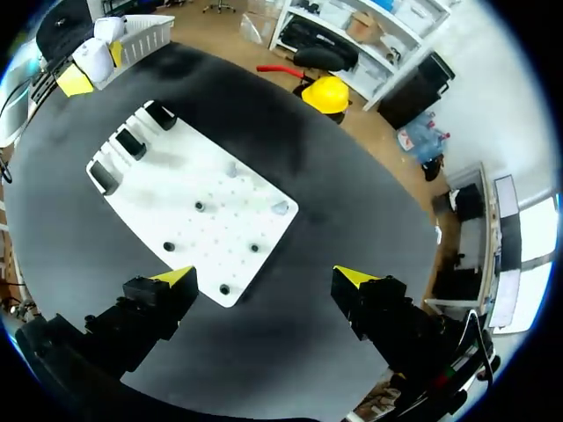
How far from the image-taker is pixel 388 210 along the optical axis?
0.298 m

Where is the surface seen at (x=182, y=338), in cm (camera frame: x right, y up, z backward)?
(-11.2, -17.0, -17.1)

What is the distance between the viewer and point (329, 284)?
23.7cm

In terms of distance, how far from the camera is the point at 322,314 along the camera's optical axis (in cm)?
22.3

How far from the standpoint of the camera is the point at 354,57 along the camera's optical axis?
1216 millimetres

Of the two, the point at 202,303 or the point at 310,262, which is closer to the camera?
the point at 202,303

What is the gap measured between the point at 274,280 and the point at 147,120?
0.980 ft

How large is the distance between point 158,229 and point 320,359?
11.64 inches

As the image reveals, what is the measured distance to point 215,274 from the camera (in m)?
0.199

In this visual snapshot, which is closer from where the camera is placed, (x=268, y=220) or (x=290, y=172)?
(x=268, y=220)

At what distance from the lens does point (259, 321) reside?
20.2 centimetres

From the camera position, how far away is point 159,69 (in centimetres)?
25.5

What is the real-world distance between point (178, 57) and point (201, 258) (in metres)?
0.411

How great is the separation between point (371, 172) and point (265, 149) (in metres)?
0.201

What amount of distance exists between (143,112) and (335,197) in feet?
1.099

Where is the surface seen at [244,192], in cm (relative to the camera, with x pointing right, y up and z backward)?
(-3.4, 1.5, -23.1)

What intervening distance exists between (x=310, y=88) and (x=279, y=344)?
1.028 meters

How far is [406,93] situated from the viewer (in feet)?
3.868

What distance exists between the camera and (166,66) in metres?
0.261

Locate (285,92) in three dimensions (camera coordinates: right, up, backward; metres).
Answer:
(0.027, 0.210, -0.304)

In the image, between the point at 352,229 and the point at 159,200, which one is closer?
the point at 159,200
